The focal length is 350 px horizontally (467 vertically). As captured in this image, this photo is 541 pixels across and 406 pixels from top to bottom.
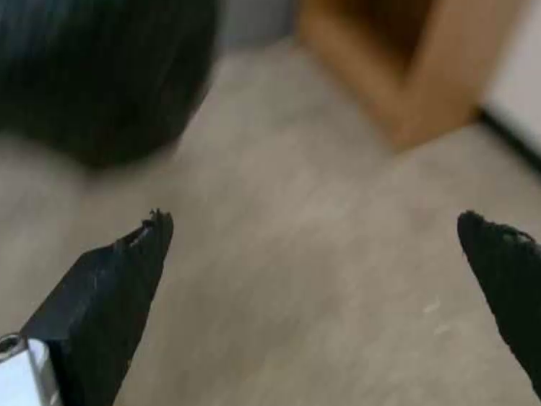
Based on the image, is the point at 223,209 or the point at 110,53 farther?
the point at 223,209

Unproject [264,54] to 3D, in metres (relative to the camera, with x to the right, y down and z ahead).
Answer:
(-0.013, -0.287, 0.927)

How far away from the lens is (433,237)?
2.104 ft

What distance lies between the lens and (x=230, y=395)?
1.416ft

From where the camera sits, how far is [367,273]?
22.47 inches

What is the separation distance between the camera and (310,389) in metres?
0.449

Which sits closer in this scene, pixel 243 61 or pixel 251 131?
pixel 251 131

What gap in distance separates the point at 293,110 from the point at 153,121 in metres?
0.588

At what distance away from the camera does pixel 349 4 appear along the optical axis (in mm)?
983

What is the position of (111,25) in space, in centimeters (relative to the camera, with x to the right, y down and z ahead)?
(-8.3, -7.0, 19.4)

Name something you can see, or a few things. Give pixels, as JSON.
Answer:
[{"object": "bin", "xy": [71, 52]}]

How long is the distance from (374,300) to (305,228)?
147 mm

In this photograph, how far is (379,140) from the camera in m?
0.792

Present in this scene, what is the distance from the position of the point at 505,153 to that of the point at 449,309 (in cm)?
46.2

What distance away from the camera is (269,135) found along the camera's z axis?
0.737 meters

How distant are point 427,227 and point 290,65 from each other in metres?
0.469

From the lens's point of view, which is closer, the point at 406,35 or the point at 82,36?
the point at 82,36

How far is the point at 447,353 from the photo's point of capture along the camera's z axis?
1.647ft
